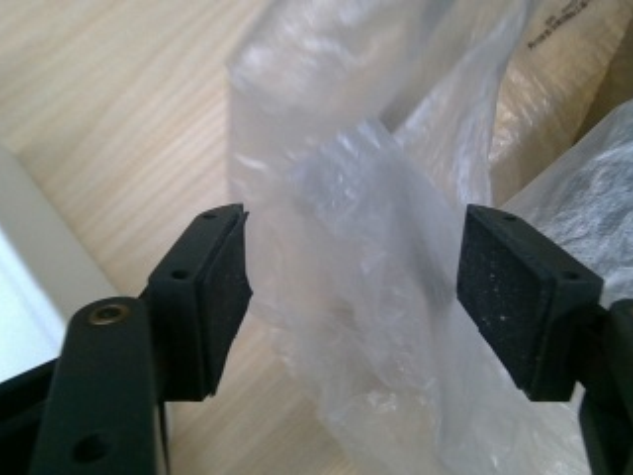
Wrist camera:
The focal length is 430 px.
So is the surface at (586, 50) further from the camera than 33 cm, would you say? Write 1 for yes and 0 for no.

0

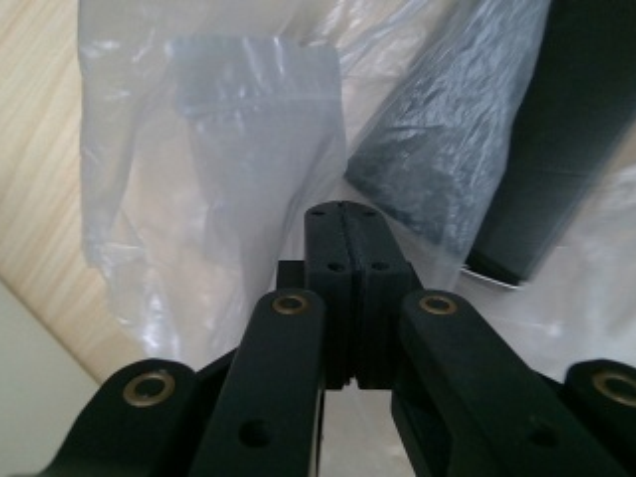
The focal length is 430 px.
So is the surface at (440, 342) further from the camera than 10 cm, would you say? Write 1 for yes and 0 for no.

0

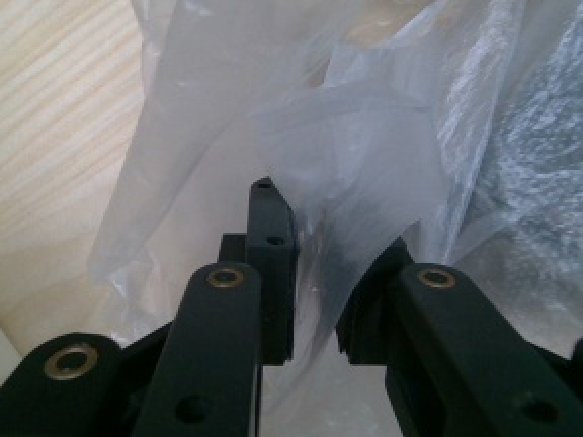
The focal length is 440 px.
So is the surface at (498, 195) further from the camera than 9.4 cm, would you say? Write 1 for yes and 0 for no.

1

